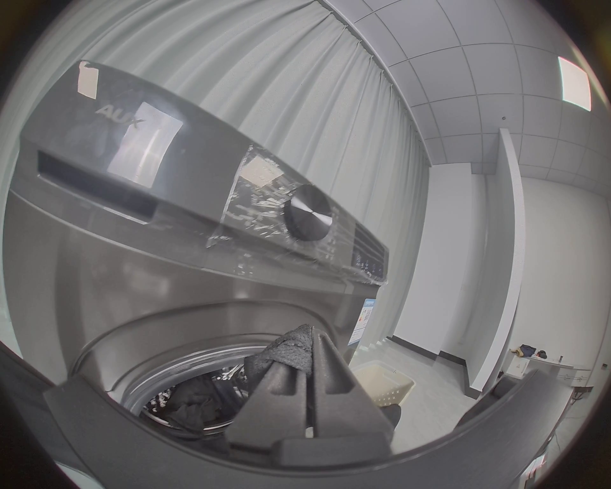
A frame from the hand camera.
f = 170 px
Operator: What is the depth value of point (382, 223) in meters? Reply in plain English.
Robot: Measured from the camera, point (382, 223) is 1.31 meters away.
Operator: Am I right that point (182, 155) is closer to the camera than point (411, 275), or not?
Robot: yes
Operator: If I'm looking through this camera, how far away is point (388, 214) in meters? Reply in plain English.
Robot: By my estimate, point (388, 214) is 1.37 meters from the camera.
Operator: How far off is point (256, 330) from whoever took this picture in meters? Reply in plain English.
Robot: The camera sees point (256, 330) at a depth of 0.18 meters.
